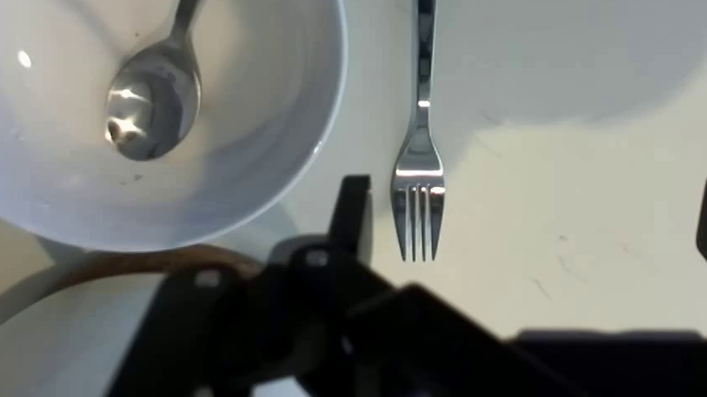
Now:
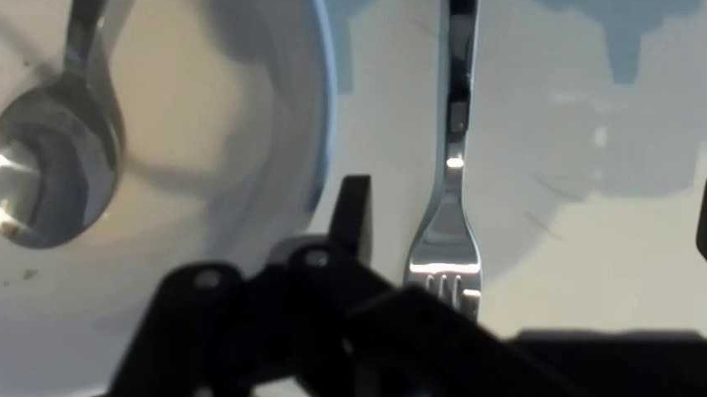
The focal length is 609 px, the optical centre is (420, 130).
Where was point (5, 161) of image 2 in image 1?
[131, 94]
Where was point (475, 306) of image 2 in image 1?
[441, 200]
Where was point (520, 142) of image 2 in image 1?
[469, 86]
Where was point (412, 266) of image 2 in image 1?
[397, 171]
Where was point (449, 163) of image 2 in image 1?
[420, 103]
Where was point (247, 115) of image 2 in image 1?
[284, 66]
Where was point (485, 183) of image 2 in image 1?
[445, 116]
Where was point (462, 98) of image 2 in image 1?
[427, 57]
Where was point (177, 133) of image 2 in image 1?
[236, 80]
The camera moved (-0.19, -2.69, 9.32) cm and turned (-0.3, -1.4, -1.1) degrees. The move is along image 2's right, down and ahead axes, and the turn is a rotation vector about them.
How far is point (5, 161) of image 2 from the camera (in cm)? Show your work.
Same point in image 1: (131, 94)
Lens distortion: small
Corrected for the turn = (131, 94) rotated by (0.3, 1.4, 1.1) degrees = (150, 86)
Parallax in x = 150 - 5 = 145 px
Pixels from centre = 150 - 420 = -270 px
Depth = (focal length · move right - pixels from centre · move ahead) / parallax = (609 · (-0.19) - (-270) · 9.32) / 145 = (-115.71 - (-2516.4)) / 145 = 2400.69 / 145 = 16.6 cm
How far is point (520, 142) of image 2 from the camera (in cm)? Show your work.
Same point in image 1: (469, 86)
Lens distortion: small
Corrected for the turn = (469, 86) rotated by (0.3, 1.4, 1.1) degrees = (485, 84)
Parallax in y = 84 - 142 = -58 px
Pixels from centre = 84 - 130 = -46 px
Depth = (focal length · move down - pixels from centre · move ahead) / parallax = (609 · (-2.69) - (-46) · 9.32) / (-58) = (-1638.21 - (-428.72)) / (-58) = -1209.49 / (-58) = 20.9 cm
